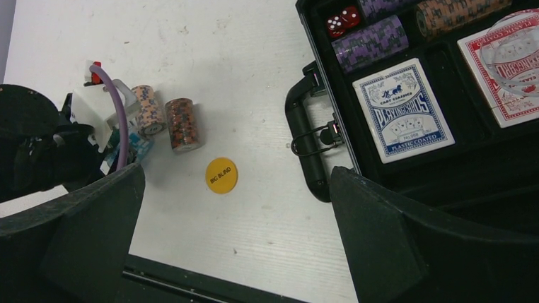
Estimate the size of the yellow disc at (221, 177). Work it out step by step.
True span ≈ 4.7 cm
Endpoints: (221, 157), (221, 193)
Span in the image = 193 - 157 = 36 px
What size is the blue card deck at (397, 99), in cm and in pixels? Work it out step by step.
True span ≈ 8.8 cm
Endpoints: (386, 69), (419, 154)
Span in the image = √((419 - 386)² + (154 - 69)²) = 91 px
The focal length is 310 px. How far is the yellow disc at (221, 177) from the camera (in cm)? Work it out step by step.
Depth = focal length × true span / span in the image = 310 × 4.7 / 36 = 40.5 cm
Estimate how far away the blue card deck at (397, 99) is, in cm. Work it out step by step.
Depth = focal length × true span / span in the image = 310 × 8.8 / 91 = 30.0 cm
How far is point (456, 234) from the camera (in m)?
0.064
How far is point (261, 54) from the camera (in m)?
0.408
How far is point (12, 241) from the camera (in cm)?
6.4
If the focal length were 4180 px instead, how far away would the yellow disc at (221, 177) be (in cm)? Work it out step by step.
Depth = focal length × true span / span in the image = 4180 × 4.7 / 36 = 545.7 cm
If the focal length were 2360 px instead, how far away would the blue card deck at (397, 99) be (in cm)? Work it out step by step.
Depth = focal length × true span / span in the image = 2360 × 8.8 / 91 = 228.2 cm
